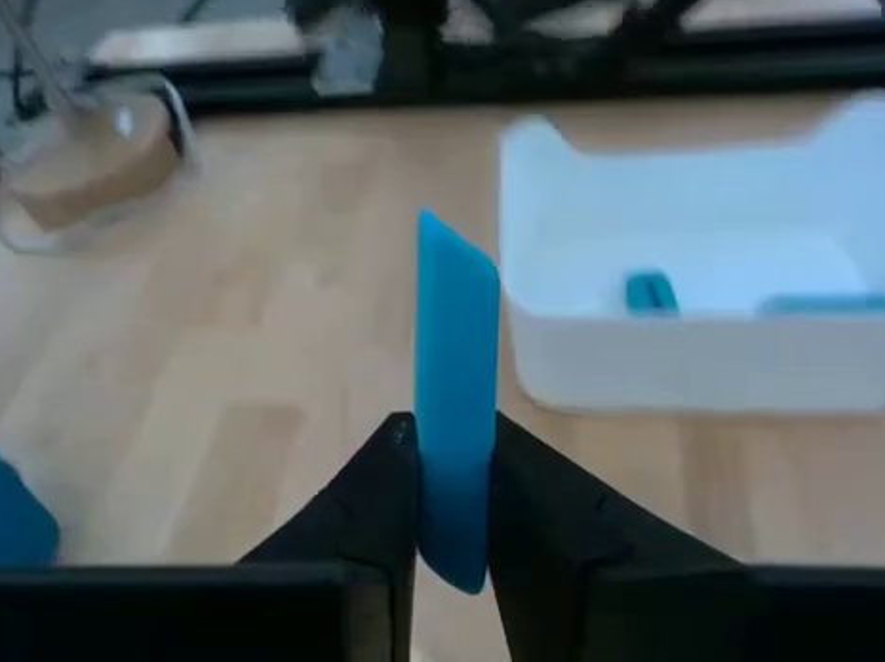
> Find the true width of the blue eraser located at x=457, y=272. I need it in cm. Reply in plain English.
Edge to edge, the blue eraser located at x=457, y=272 spans 1.1 cm.
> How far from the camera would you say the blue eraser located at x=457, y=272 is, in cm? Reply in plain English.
Along the camera's viewing axis, the blue eraser located at x=457, y=272 is 8.5 cm out.
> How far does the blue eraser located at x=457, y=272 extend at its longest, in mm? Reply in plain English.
At its longest, the blue eraser located at x=457, y=272 measures roughly 50 mm.
